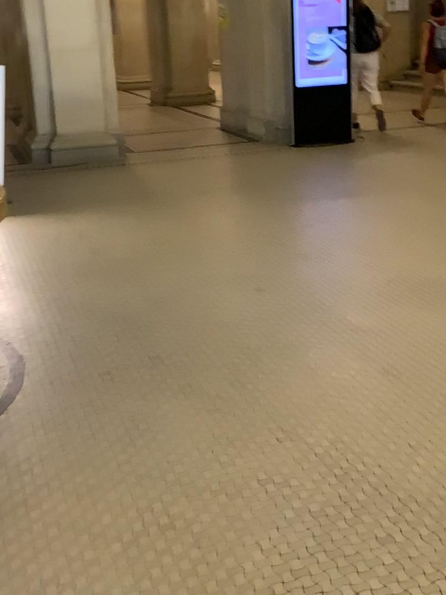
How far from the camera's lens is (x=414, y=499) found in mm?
2739

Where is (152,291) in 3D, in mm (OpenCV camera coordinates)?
(-375, -34, 4784)

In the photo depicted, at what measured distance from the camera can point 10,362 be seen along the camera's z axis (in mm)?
3952

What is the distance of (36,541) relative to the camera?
267cm

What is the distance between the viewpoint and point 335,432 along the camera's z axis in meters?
3.18

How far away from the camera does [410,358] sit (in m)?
3.79

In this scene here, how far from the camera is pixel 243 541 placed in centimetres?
259

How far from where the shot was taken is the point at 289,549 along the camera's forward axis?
2.54 metres

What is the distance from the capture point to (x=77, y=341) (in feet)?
13.7

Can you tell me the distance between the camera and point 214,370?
12.4ft
